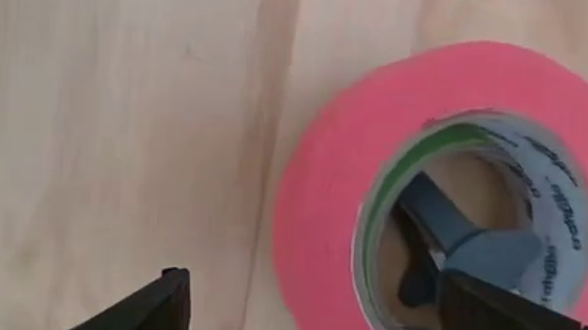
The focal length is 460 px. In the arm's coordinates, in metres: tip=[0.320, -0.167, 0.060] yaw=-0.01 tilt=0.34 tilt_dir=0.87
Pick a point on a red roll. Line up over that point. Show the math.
Red roll: at (318, 209)
Going straight down, the gripper lands at: (298, 276)
Error right in the image ≈ 0.006 m
Error up in the image ≈ 0.019 m
Image right, in the arm's axes = (cos(yaw), sin(yaw)) = (cos(-0.01), sin(-0.01)) = (1.000, -0.010)
Image up, in the arm's axes = (-sin(yaw), cos(yaw)) = (0.010, 1.000)
Move = error right * image right + error up * image up = 0.006 * (1.000, -0.010) + 0.019 * (0.010, 1.000) = (0.006, 0.019) m
Target = tip + move = (0.320, -0.167) + (0.006, 0.019) = (0.326, -0.148) m
Length of the move = sqrt(0.006^2 + 0.019^2) = 0.01992 m
Already lined up (within 0.02 m)? 0.01992 < 0.02, so yes
